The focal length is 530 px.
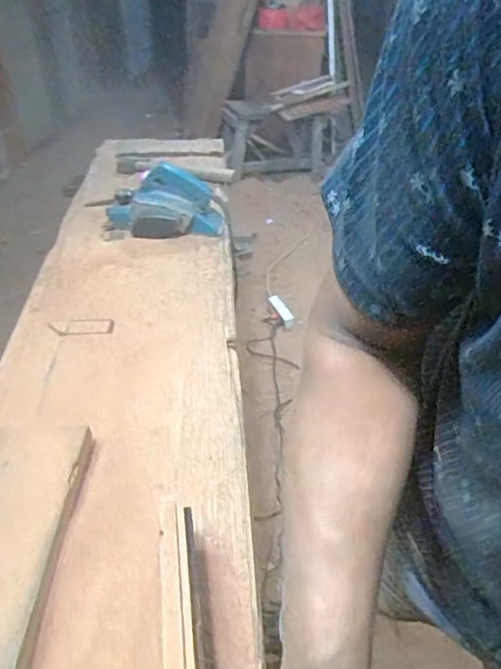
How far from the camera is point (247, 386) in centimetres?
183.3

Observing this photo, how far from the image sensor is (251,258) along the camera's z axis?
2671 mm

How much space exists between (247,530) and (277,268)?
2107 mm

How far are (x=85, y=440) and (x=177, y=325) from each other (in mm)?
338

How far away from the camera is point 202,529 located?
26.93 inches

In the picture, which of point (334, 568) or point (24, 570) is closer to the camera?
point (334, 568)

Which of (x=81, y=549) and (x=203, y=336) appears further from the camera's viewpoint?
(x=203, y=336)

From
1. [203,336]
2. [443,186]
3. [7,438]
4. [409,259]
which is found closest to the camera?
[443,186]

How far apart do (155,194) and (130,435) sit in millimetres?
627

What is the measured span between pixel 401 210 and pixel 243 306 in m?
1.922

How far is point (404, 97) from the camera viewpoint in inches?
8.84

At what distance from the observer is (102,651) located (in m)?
0.564

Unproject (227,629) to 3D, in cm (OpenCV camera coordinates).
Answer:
(-2.6, 32.4, 59.3)

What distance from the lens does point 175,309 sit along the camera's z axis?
1.035m

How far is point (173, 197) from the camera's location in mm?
1206

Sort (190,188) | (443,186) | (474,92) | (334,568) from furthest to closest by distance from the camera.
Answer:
(190,188), (334,568), (443,186), (474,92)

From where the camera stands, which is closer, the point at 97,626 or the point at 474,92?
the point at 474,92

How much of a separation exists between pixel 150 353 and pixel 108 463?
24.4 cm

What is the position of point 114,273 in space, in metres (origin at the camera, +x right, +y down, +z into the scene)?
(-0.291, -0.130, 1.126)

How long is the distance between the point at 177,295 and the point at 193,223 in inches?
9.37

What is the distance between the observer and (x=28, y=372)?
0.857m

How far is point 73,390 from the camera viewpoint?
840mm

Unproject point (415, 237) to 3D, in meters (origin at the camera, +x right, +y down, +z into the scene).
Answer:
(0.079, -0.047, 0.250)
